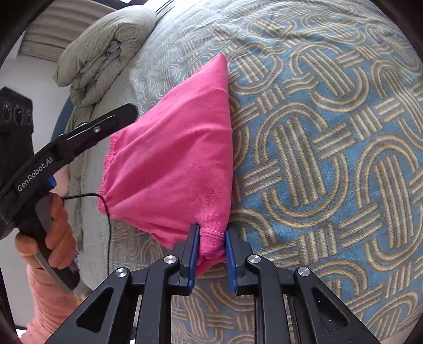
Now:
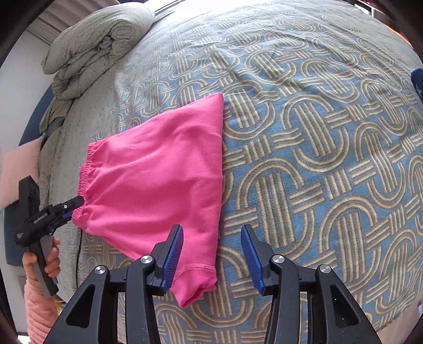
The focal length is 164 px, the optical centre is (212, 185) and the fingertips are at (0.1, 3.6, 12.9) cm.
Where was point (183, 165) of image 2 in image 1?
[192, 126]
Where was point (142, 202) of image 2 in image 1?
[155, 173]
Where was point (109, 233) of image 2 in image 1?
[129, 213]
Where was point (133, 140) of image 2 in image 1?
[148, 120]
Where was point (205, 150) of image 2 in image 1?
[212, 108]
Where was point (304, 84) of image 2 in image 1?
[307, 34]
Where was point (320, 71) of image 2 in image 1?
[321, 22]
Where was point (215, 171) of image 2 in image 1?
[222, 123]
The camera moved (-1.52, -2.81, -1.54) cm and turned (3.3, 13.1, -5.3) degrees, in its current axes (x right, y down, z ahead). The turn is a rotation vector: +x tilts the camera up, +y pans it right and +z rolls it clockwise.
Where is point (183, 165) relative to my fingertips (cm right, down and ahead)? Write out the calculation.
Match in image 1: (192, 126)
Lens distortion: too large to triangulate
Estimated depth: about 14.9 cm
Right of the camera = (x - centre x) * depth / focal length = (183 - 212) * 14.9 / 164 = -2.6 cm
Down from the camera = (y - centre y) * depth / focal length = (165 - 185) * 14.9 / 164 = -1.8 cm
From the fingertips = (right, down, depth) - fingertips = (-2.6, -1.8, 14.9) - (0.1, 3.6, 12.9) = (-2.7, -5.4, 2.0) cm
If I closed now, would that point be between the fingertips? no
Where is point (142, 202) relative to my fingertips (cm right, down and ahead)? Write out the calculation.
Match in image 1: (155, 173)
Lens distortion: too large to triangulate
Estimated depth: about 15.9 cm
Right of the camera: about -7.3 cm
Down from the camera: about 1.8 cm
From the fingertips = (right, down, depth) - fingertips = (-7.3, 1.8, 15.9) - (0.1, 3.6, 12.9) = (-7.4, -1.8, 3.0) cm
If I closed now, would that point be between the fingertips? no
